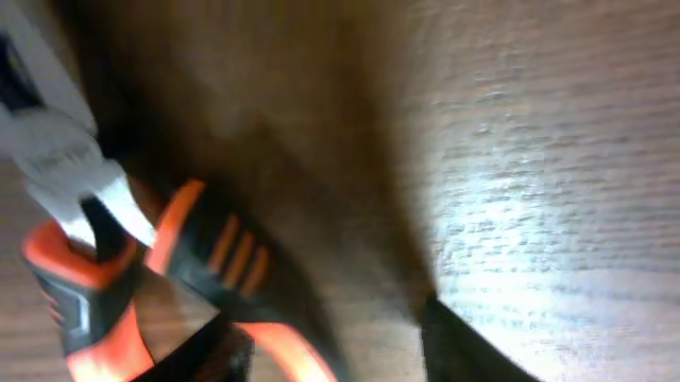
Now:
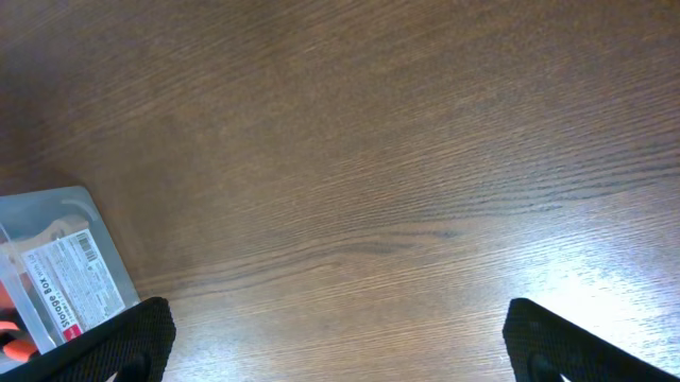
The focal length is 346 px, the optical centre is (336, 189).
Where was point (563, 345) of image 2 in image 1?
on the gripper
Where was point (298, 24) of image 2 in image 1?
out of view
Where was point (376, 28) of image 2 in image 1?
out of view
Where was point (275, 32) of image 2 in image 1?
out of view
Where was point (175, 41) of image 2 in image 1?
out of view
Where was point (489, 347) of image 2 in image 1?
out of view
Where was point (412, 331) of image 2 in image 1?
out of view
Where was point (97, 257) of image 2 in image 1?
out of view
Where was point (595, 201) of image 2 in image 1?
out of view
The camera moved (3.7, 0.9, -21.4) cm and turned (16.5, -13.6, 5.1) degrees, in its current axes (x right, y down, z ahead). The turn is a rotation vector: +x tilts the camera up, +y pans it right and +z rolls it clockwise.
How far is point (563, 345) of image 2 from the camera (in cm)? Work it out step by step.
Same point in image 1: it moves with the camera, so can't triangulate
Depth by eye ≈ 7.1 cm
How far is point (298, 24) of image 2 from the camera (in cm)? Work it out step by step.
Same point in image 1: out of view, so can't triangulate
Depth by eye ≈ 25.6 cm
